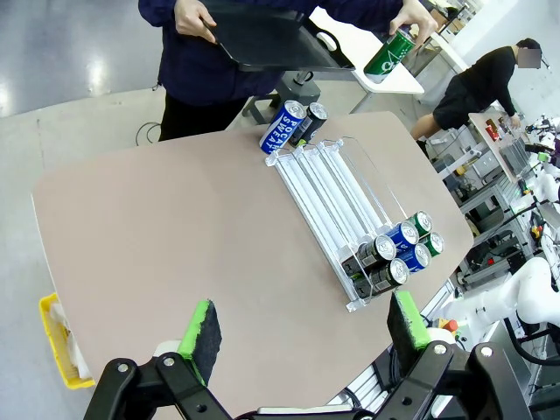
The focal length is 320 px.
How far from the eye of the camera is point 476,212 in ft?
8.614

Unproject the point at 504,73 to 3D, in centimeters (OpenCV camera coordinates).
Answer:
(149.5, -93.0, 158.4)

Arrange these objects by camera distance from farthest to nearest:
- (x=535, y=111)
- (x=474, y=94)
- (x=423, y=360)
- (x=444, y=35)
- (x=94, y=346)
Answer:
(x=444, y=35)
(x=535, y=111)
(x=474, y=94)
(x=94, y=346)
(x=423, y=360)

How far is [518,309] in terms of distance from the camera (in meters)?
0.695

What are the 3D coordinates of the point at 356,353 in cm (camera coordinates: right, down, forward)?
(15.6, 28.4, 59.0)

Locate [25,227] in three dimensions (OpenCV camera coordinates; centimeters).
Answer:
(-114.6, 6.1, 110.3)

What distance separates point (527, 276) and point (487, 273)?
180.9 cm

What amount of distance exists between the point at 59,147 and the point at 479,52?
154.49 inches

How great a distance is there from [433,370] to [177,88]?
83.4 cm

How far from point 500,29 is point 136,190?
12.557 feet

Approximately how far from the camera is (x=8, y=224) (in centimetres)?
106.0

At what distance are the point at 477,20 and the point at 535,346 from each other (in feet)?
12.066

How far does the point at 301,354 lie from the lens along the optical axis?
1.764 feet

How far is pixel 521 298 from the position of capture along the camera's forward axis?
685mm

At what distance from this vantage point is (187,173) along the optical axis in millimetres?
599

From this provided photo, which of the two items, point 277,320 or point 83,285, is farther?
point 277,320

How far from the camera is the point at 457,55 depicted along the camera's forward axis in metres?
2.709

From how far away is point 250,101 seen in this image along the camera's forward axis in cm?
207.7

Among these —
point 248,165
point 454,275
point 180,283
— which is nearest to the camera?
point 180,283

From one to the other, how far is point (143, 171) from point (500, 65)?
2.187 metres

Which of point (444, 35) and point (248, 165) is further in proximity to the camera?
point (444, 35)

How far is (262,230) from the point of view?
0.620m
